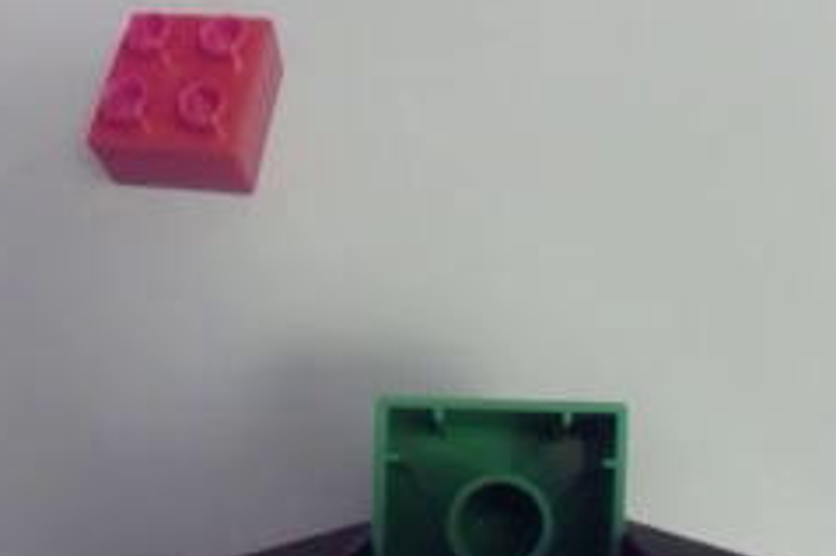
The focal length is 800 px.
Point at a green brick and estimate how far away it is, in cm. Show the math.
Location: (494, 470)
Edges: (376, 521), (620, 528)
Size in the image = sqrt((620 - 376)^2 + (528 - 521)^2) = 244 px
True size: about 3.1 cm
Distance = focal length * true size / size in the image = 800 * 3.1 / 244 = 10.2 cm
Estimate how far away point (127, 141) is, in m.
0.136
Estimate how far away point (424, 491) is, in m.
0.101
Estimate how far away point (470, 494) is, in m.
0.094
